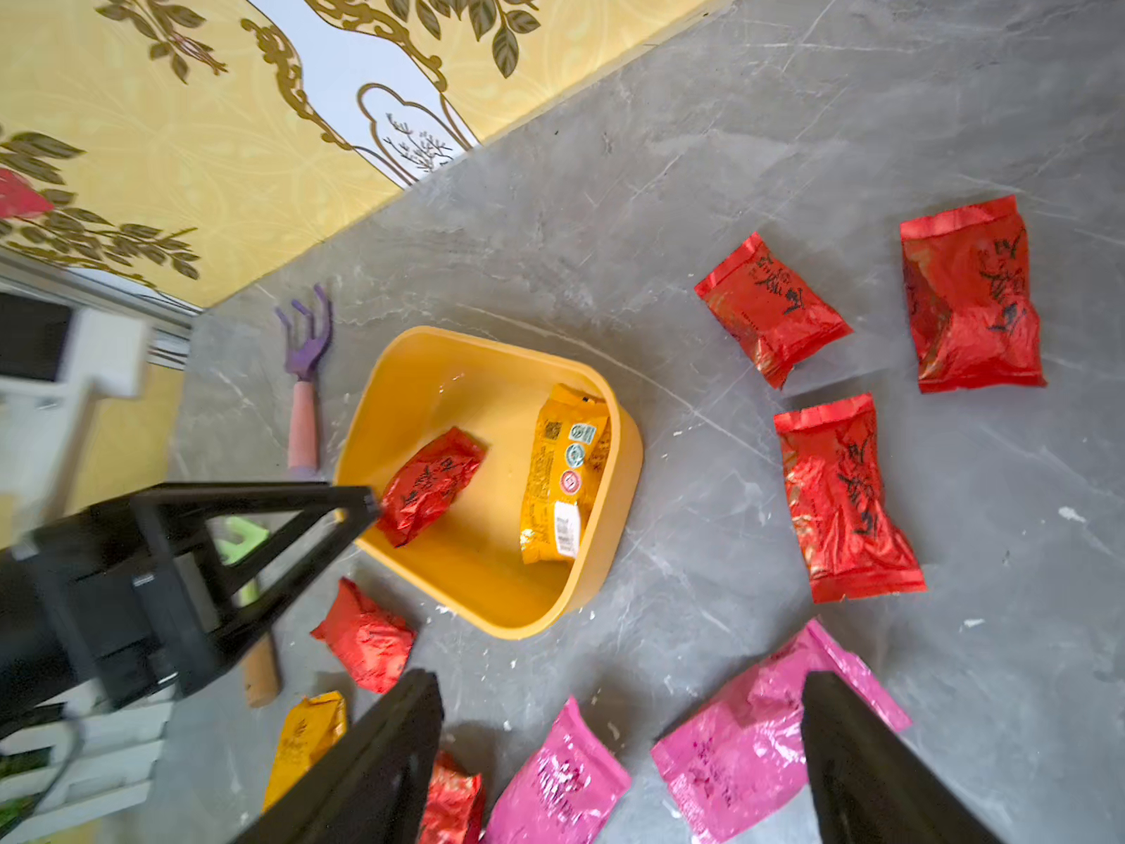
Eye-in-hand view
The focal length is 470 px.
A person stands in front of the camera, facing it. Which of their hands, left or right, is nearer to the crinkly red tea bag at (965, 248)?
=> Left
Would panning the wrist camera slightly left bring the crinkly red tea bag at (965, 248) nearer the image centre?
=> No
